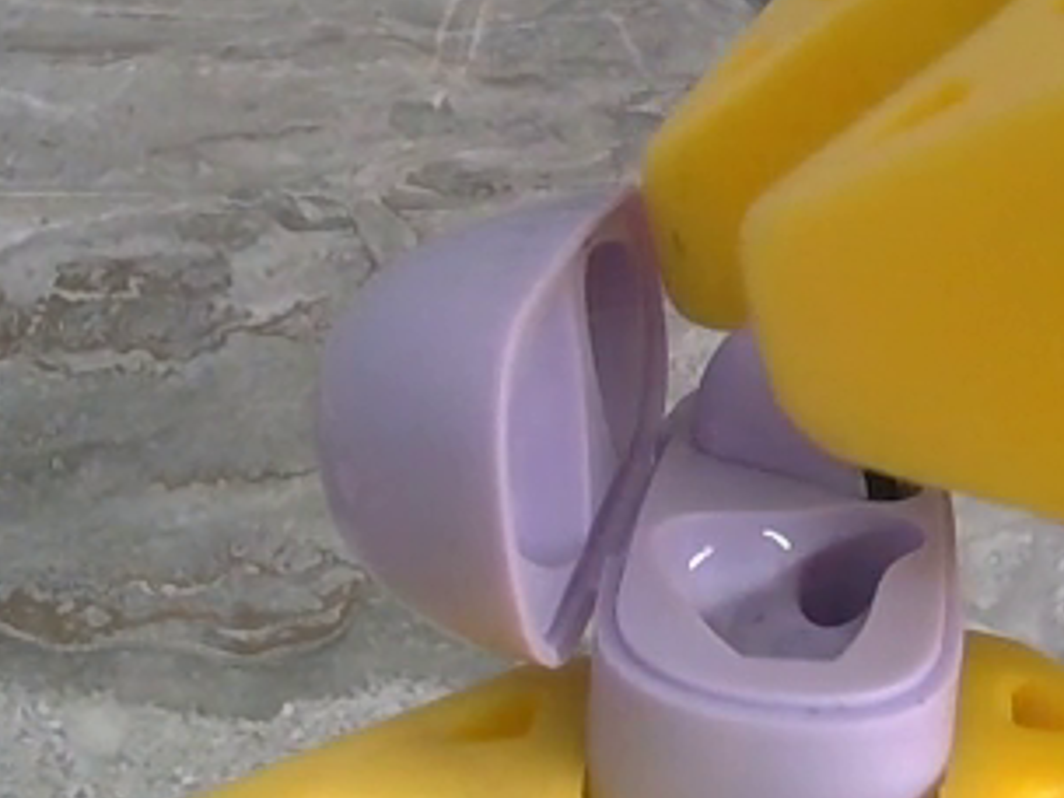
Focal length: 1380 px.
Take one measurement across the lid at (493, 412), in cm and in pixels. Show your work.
Actual size ≈ 2.5 cm
Opposite edges: (493, 222), (493, 649)
Apparent size = 649 - 222 = 427 px
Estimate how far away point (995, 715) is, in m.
0.076
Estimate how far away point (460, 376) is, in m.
0.070
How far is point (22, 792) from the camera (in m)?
0.276
